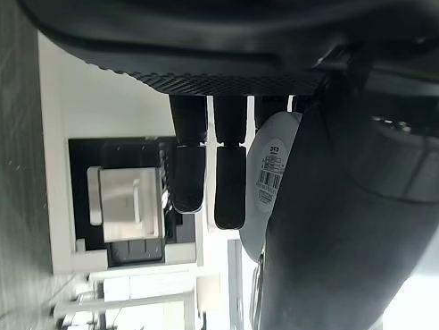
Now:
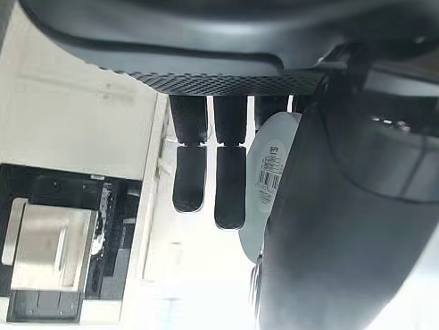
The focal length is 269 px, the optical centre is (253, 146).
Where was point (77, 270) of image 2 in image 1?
[154, 220]
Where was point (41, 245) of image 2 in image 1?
[120, 202]
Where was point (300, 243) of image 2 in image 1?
on the gripper
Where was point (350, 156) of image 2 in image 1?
on the gripper
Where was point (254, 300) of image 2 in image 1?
on the gripper
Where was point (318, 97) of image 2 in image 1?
on the gripper
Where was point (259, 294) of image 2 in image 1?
on the gripper
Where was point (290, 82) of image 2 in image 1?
on the gripper
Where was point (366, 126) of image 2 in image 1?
on the gripper
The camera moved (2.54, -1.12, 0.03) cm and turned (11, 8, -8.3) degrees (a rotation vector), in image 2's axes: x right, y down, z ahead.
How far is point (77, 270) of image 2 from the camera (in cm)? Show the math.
Same point in image 1: (154, 220)
Lens distortion: small
With the camera's turn undone = (154, 220) rotated by (-11, -8, 8.3) degrees = (84, 266)
Shift in x = 84 - 77 = 7 px, too small to triangulate
Estimated depth ≈ 92.1 cm
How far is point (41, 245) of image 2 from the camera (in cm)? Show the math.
Same point in image 1: (120, 202)
Lens distortion: small
With the camera's turn undone = (120, 202) rotated by (-11, -8, 8.3) degrees = (48, 240)
Shift in x = 48 - 41 = 7 px, too small to triangulate
Estimated depth ≈ 89.9 cm
